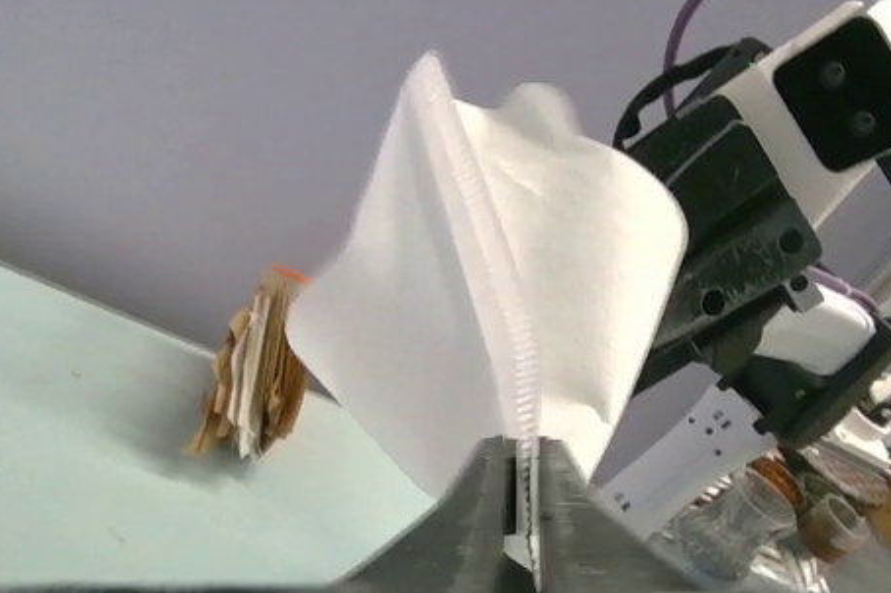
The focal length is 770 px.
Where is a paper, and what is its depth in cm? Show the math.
Pixel: (260, 376)
Edge pixels: (236, 453), (291, 271)
Size in the image = √((291 - 236)² + (453 - 271)²) = 190 px
True size ≈ 18.6 cm
Depth = focal length · true size / size in the image = 770 · 18.6 / 190 = 75.4 cm
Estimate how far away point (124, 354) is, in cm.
76.4
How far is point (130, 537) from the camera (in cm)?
61.8
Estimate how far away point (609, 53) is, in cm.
73.2
